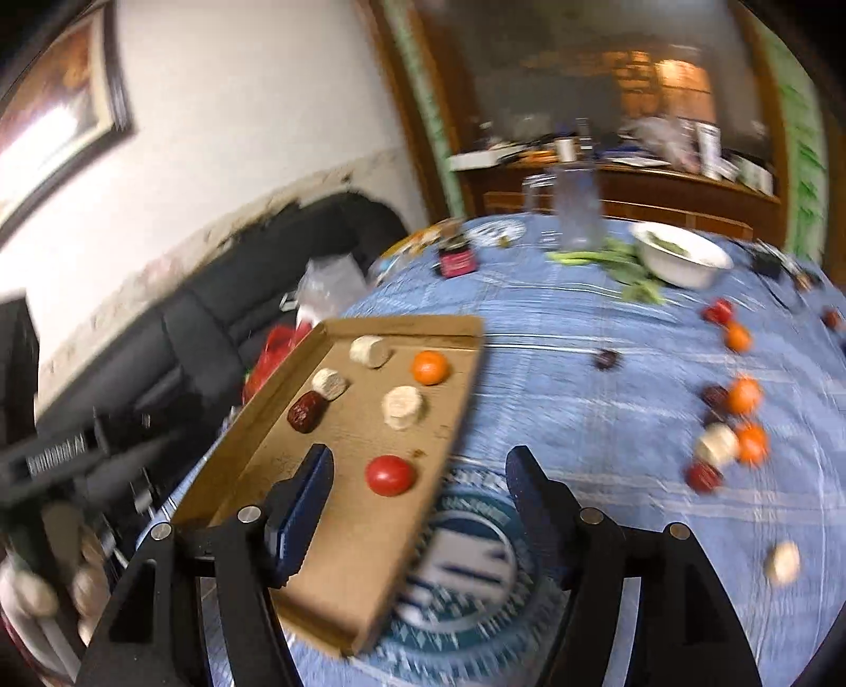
The way the tomato seen at (389,475) must go, vertically in the frame, to land at the orange seen at (430,368) is up.
The vertical direction in the picture that takes the tomato seen at (389,475) to the white bowl seen at (688,277) is up.
In this picture, the orange seen at (430,368) is positioned, with respect to the white bowl seen at (688,277), to the left.
Horizontal move in the image needed to bring the white bowl seen at (688,277) to the tomato seen at (389,475): left.
